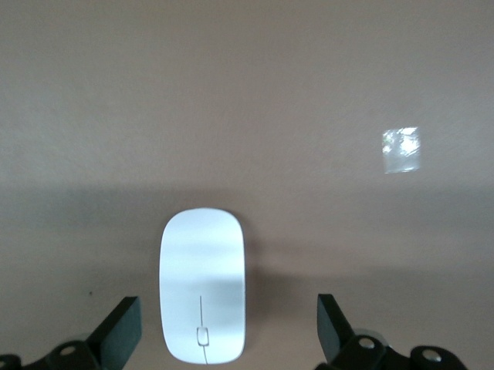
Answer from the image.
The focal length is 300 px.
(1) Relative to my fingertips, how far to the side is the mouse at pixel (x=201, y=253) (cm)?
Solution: 2.3 centimeters left
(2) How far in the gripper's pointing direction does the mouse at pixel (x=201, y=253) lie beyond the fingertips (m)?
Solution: 0.044 meters
